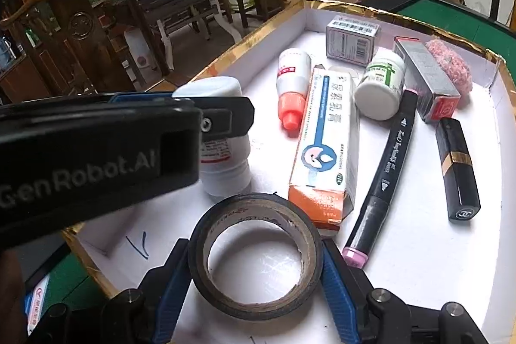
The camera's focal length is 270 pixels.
Operator: Can you tell me whether the white pill bottle at (224, 167) or the smaller barcode box is closer to the camera?
Robot: the white pill bottle
Operator: How much is the width of the black tape roll?
Robot: roughly 58 millimetres
